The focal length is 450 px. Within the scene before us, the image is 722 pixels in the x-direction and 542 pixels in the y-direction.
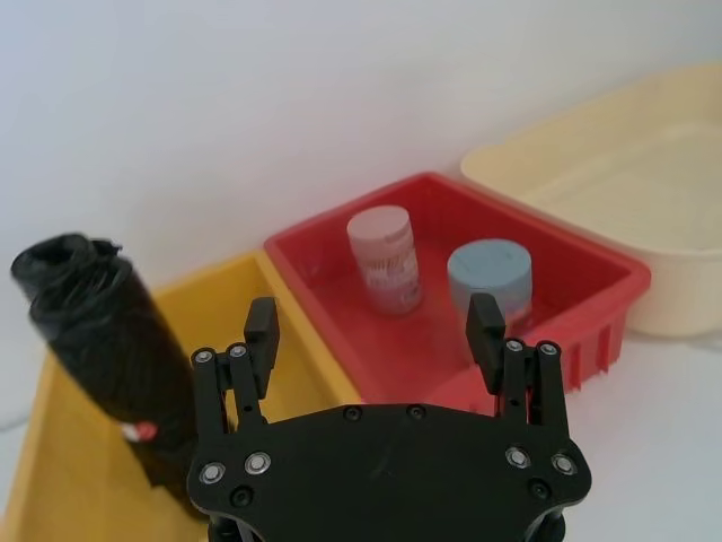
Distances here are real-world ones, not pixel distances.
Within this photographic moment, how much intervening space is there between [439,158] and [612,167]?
0.809ft

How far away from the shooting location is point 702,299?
0.274 m

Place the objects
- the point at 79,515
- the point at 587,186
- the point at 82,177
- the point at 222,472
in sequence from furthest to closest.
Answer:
the point at 587,186
the point at 82,177
the point at 79,515
the point at 222,472

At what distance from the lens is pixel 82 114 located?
11.67 inches

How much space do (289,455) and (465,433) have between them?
44mm

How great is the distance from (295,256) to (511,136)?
0.897 feet

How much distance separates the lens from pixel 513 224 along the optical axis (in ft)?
1.104

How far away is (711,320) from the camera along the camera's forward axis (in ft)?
0.946

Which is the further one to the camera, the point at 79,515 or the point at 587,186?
the point at 587,186

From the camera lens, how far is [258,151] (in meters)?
0.364

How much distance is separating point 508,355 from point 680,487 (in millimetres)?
174

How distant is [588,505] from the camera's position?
23.5 centimetres

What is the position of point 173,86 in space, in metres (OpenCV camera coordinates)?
(-0.134, -0.133, 0.316)

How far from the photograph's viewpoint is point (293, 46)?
0.344 metres

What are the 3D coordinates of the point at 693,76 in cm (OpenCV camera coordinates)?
(38.6, -22.6, 51.0)

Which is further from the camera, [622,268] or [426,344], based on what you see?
[426,344]

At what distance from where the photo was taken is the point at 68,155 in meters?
0.301

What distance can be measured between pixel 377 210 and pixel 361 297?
0.286ft

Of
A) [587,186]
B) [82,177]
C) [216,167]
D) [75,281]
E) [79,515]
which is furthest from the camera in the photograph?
[587,186]

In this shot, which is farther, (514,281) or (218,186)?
(218,186)

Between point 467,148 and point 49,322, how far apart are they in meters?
0.405

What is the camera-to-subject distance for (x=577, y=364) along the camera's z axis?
259 mm

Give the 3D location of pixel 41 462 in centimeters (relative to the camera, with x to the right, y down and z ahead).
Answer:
(-18.2, 10.9, 25.1)
